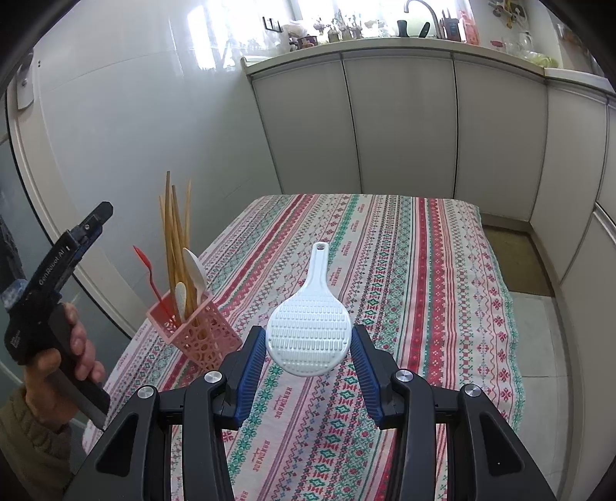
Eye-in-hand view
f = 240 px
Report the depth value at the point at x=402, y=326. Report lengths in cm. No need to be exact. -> 29 cm
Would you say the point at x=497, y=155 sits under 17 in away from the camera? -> No
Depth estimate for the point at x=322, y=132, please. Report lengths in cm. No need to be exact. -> 85 cm
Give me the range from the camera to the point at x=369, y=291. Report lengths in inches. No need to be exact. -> 14 in
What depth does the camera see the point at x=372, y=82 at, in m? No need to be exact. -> 0.63 m
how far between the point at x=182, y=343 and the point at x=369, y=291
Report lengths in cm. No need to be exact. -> 27 cm
